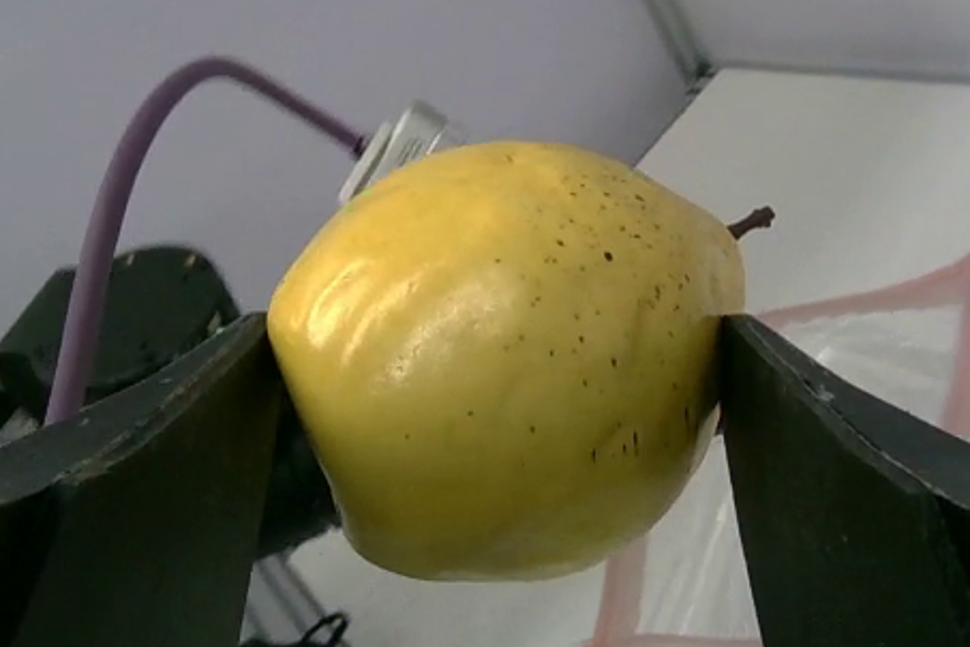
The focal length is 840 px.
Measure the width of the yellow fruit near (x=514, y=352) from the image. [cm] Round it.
About 7 cm across.
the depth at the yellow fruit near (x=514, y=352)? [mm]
Close to 115 mm.
